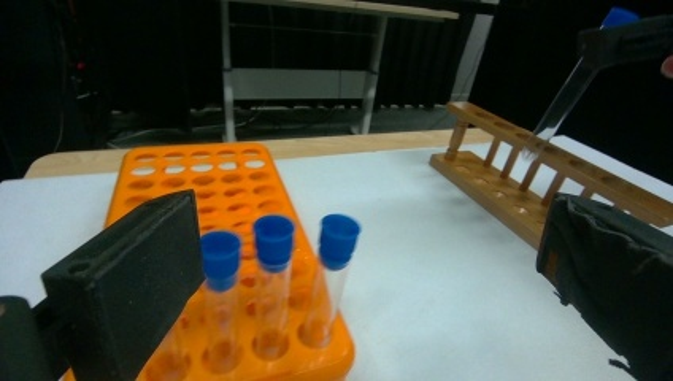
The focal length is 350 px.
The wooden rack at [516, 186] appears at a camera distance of 407 mm.
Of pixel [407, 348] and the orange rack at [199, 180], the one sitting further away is the orange rack at [199, 180].
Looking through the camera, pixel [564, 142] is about 607 mm away.
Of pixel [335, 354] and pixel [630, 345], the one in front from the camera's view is pixel [630, 345].
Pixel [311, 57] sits 1984 mm from the camera.
